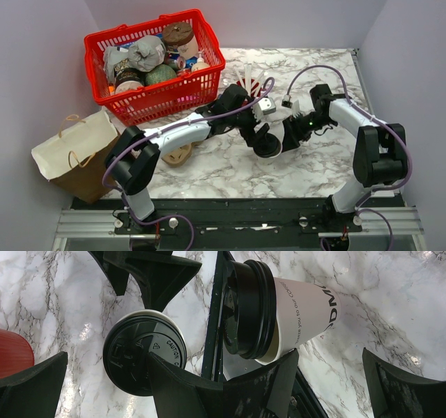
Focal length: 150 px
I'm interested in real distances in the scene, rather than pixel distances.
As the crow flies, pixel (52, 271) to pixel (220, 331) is 35.1cm.
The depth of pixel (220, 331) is 30.5cm.
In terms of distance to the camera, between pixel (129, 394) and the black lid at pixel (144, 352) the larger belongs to pixel (129, 394).
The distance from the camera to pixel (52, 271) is 28.0cm.
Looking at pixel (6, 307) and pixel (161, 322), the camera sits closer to pixel (161, 322).
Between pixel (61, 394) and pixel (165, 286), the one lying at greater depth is pixel (61, 394).
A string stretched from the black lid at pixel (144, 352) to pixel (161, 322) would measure 3.5cm.
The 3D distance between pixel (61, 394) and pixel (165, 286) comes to 22.4cm.
